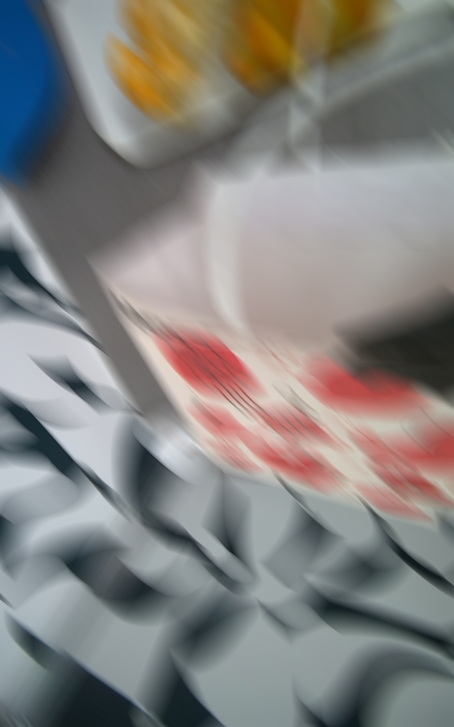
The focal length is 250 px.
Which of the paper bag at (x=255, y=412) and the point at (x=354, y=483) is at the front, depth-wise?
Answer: Closer: the paper bag at (x=255, y=412)
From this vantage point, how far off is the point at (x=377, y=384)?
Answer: Approximately 11.1 cm.
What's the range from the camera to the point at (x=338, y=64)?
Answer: 18.4 cm.
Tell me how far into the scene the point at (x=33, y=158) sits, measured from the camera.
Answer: That's 31.0 cm.
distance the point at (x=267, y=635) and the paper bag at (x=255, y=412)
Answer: ~37.2 cm
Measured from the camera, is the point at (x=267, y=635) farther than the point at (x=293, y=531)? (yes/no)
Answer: No.
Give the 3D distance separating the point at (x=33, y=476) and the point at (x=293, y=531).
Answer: I'd say 40.0 cm.
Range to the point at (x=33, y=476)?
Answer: I'd say 37.8 cm.
